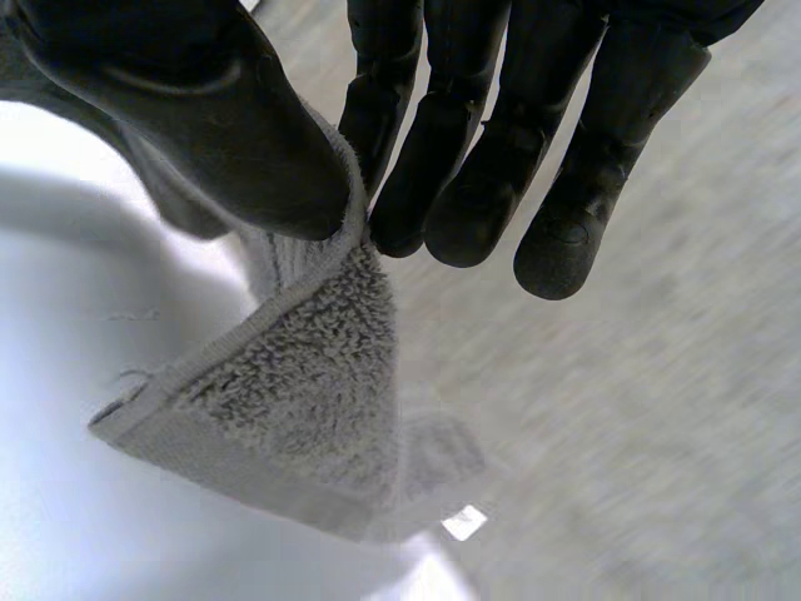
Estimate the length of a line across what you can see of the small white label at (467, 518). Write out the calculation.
Physical span ≈ 4.5 cm
Edges: (450, 534), (478, 510)
Apparent span = √((478 - 450)² + (534 - 510)²) = 37 px
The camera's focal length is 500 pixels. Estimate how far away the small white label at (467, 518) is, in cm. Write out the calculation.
Distance from the camera = focal length · physical span / apparent span = 500 · 4.5 / 37 = 60.8 cm
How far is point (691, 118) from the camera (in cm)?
54.3
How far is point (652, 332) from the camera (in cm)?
53.2
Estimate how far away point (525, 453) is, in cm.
57.0
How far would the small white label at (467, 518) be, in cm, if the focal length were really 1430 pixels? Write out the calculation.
Distance from the camera = focal length · physical span / apparent span = 1430 · 4.5 / 37 = 173.9 cm
